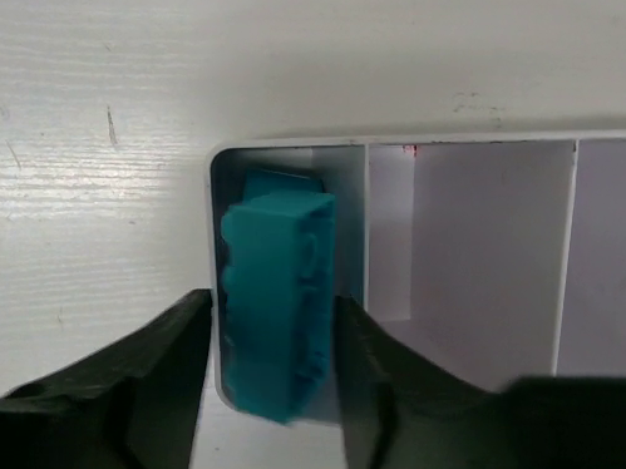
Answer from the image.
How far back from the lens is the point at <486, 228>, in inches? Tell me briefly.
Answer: 6.9in.
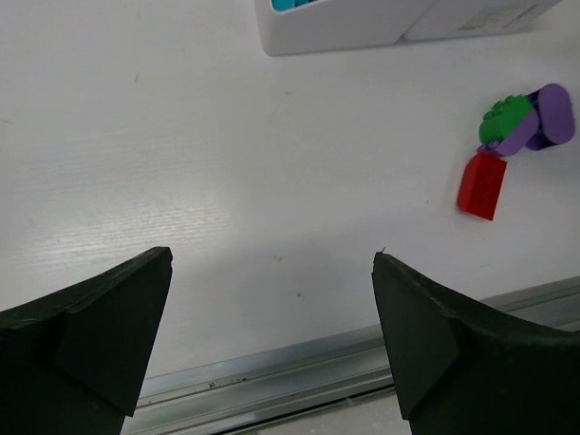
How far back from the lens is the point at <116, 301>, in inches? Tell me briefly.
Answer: 4.0in.
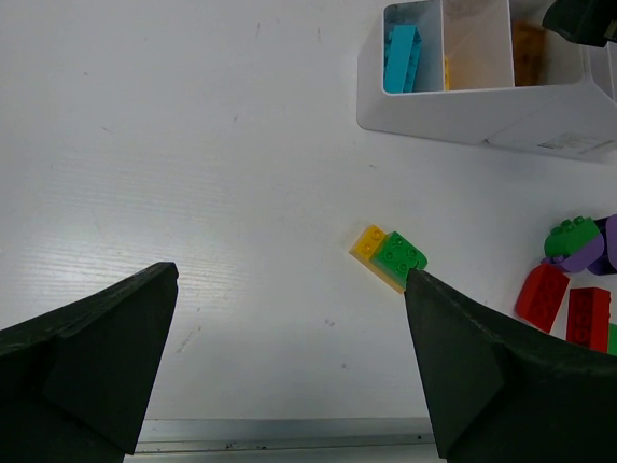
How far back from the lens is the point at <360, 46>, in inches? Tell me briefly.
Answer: 17.7in.
